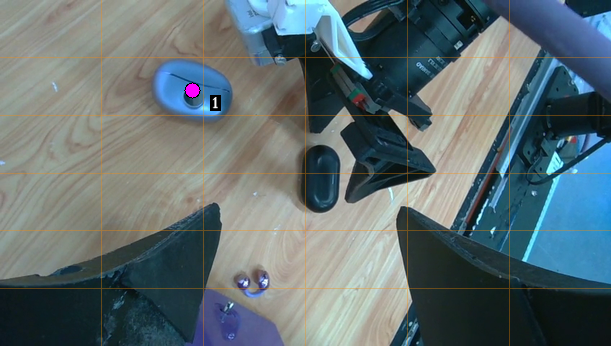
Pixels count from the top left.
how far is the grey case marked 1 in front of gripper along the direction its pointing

128 mm

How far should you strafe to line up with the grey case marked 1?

94 mm left

